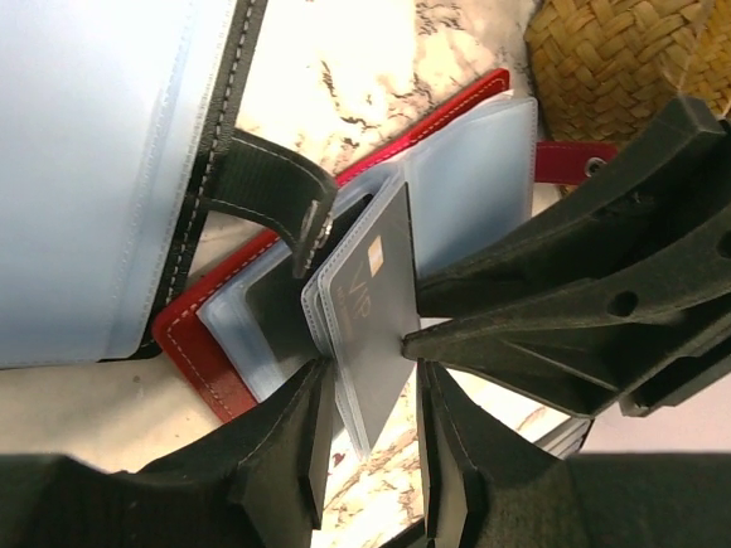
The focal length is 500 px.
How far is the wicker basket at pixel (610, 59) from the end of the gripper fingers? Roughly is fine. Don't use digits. fourteen centimetres
